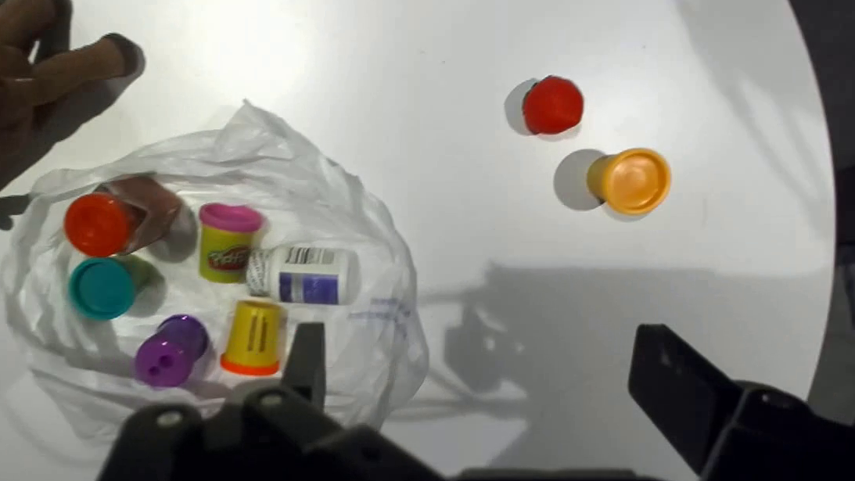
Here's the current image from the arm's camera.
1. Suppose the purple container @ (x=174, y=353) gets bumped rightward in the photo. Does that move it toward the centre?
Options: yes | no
yes
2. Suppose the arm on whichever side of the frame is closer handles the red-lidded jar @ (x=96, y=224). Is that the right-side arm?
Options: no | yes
no
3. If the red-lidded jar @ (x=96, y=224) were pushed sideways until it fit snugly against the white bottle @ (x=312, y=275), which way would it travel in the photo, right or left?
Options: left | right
right
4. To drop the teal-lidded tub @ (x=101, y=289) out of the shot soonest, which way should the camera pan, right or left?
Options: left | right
right
